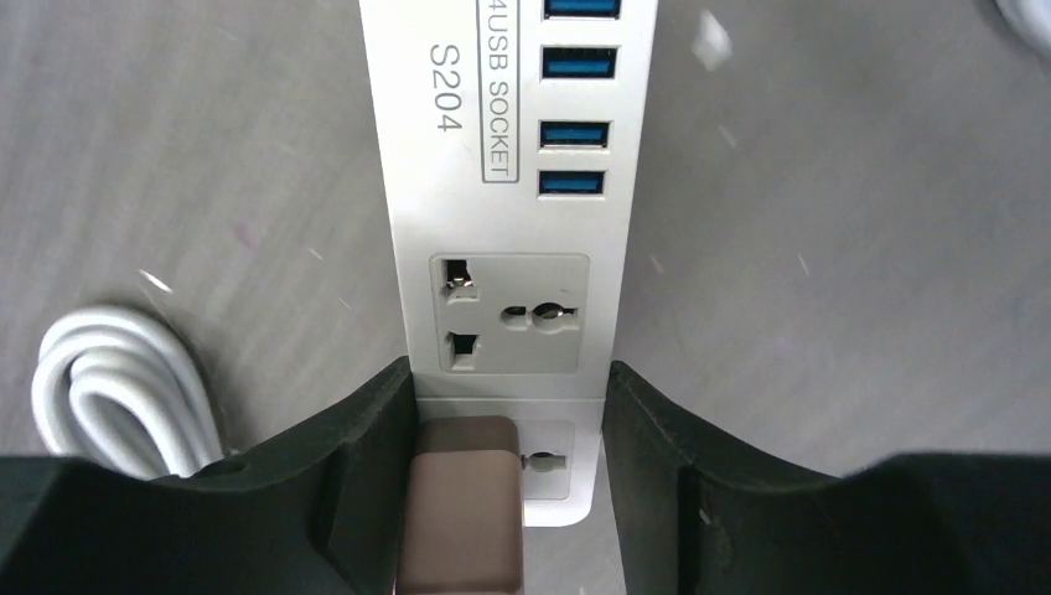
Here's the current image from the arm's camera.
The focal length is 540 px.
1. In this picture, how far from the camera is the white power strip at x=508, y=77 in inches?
3.7 inches
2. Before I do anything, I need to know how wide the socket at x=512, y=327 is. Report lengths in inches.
1.3 inches
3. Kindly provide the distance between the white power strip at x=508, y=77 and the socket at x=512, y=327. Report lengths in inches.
2.2 inches
